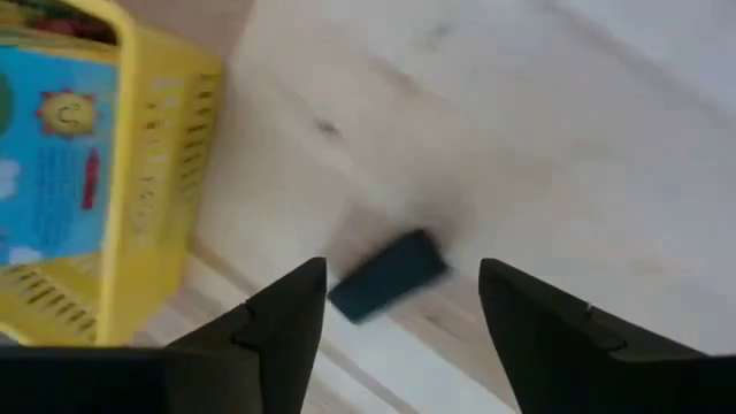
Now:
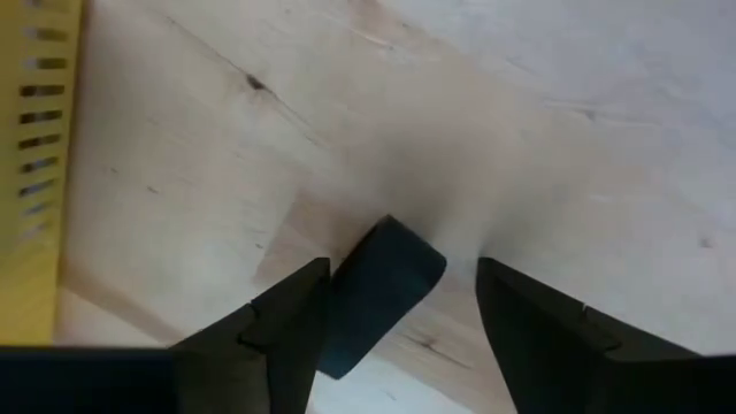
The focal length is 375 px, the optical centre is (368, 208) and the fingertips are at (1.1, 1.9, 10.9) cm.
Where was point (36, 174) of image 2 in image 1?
[187, 179]
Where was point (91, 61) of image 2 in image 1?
[225, 109]
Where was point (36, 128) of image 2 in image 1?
[192, 151]
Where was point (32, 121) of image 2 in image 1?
[191, 147]
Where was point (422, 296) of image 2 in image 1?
[432, 285]
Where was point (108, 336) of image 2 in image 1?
[216, 289]
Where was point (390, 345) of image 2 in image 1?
[404, 316]
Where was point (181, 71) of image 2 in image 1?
[283, 117]
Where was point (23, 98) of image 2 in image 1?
[188, 133]
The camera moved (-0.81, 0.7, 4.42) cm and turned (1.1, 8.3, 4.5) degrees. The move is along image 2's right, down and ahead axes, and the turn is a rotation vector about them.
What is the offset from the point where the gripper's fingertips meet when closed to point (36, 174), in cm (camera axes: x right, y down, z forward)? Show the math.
Same point in image 1: (187, 179)
Lens distortion: small
Without the rotation = (187, 179) rotated by (-1.1, -8.3, -4.5) degrees = (113, 202)
Disparity in x = 113 - 36 = 77 px
Pixels from centre = 113 - 368 = -255 px
Depth = (focal length * move right - pixels from centre * move ahead) / disparity = (375 * (-0.81) - (-255) * 4.42) / 77 = (-303.75 - (-1127.1)) / 77 = 823.35 / 77 = 10.7 cm
Right of the camera = (x - centre x) * depth / focal length = (36 - 368) * 10.7 / 375 = -9.5 cm
Down from the camera = (y - centre y) * depth / focal length = (174 - 208) * 10.7 / 375 = -1.0 cm
Offset = (right, down, depth) - fingertips = (-9.5, -1.0, 10.7) - (1.1, 1.9, 10.9) = (-10.6, -2.9, -0.2) cm
Between the fingers? no
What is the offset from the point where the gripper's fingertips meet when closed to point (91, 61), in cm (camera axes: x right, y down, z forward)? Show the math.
Same point in image 1: (225, 109)
Lens distortion: small
Without the rotation = (225, 109) rotated by (-1.1, -8.3, -4.5) degrees = (152, 124)
Disparity in y = 124 - 61 = 63 px
Pixels from centre = 124 - 208 = -84 px
Depth = (focal length * move down - pixels from centre * move ahead) / disparity = (375 * 0.7 - (-84) * 4.42) / 63 = (262.5 - (-371.28)) / 63 = 633.78 / 63 = 10.1 cm
Right of the camera = (x - centre x) * depth / focal length = (91 - 368) * 10.1 / 375 = -7.5 cm
Down from the camera = (y - centre y) * depth / focal length = (61 - 208) * 10.1 / 375 = -4.0 cm
Offset = (right, down, depth) - fingertips = (-7.5, -4.0, 10.1) - (1.1, 1.9, 10.9) = (-8.6, -5.9, -0.8) cm
Between the fingers? no
